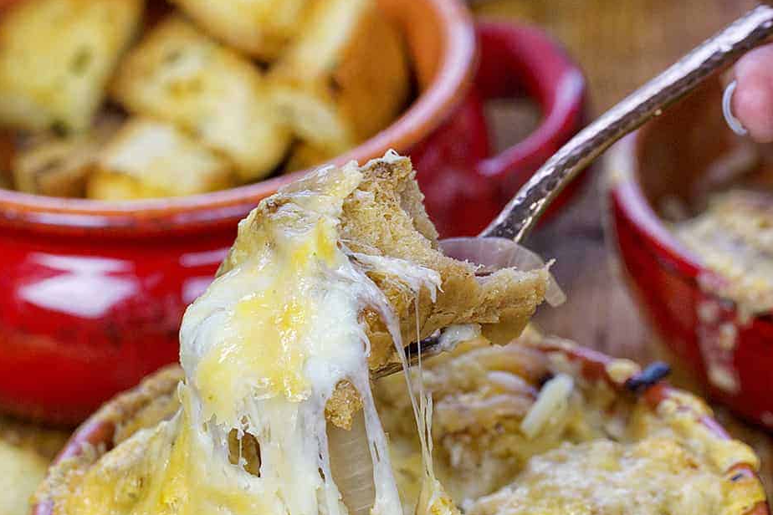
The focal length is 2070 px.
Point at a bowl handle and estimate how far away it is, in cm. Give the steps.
Position in the image: (538, 84)
Edges: (525, 25), (529, 175)
Span in pixels = √((529 − 525)² + (175 − 25)²) = 150 px
True span ≈ 4.1 cm
Depth = focal length × true span ÷ span in pixels = 2070 × 4.1 ÷ 150 = 56.6 cm
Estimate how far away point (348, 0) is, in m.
0.54
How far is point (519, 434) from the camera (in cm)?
42.3
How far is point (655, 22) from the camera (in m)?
0.74
